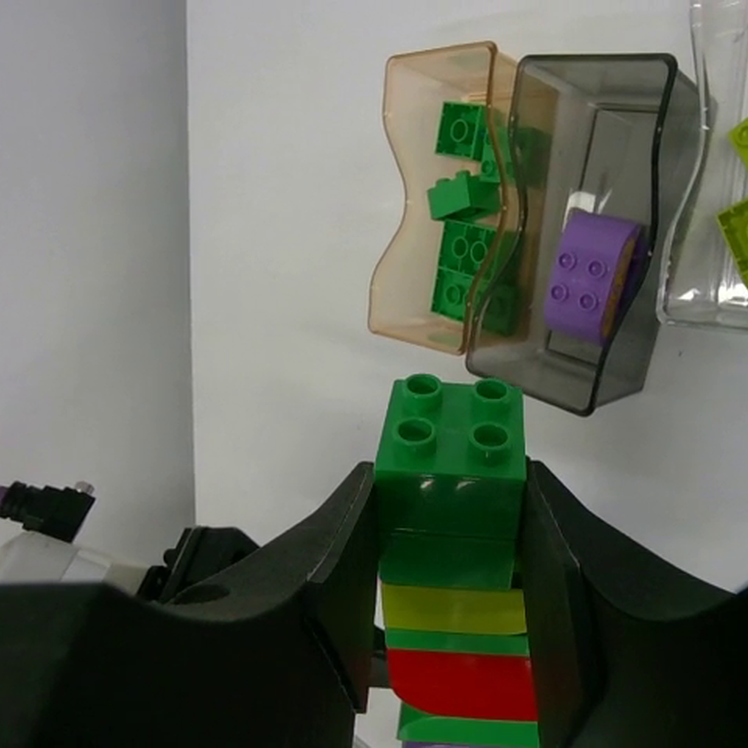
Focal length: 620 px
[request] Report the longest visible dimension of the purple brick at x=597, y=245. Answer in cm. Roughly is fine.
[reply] Approximately 6 centimetres.
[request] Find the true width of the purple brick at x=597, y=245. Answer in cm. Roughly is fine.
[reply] Approximately 4 centimetres.
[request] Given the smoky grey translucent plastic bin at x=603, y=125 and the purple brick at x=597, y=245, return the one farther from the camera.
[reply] The smoky grey translucent plastic bin.
